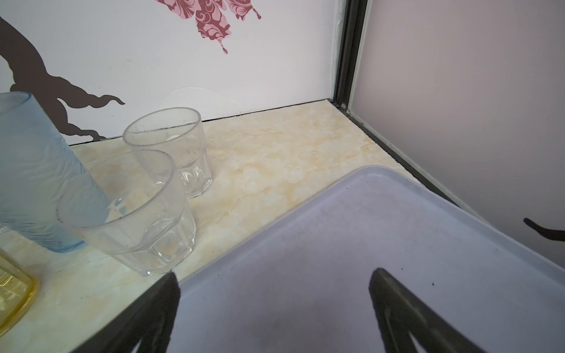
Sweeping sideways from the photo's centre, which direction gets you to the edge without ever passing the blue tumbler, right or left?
right
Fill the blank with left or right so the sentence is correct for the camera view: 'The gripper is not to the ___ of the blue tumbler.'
left
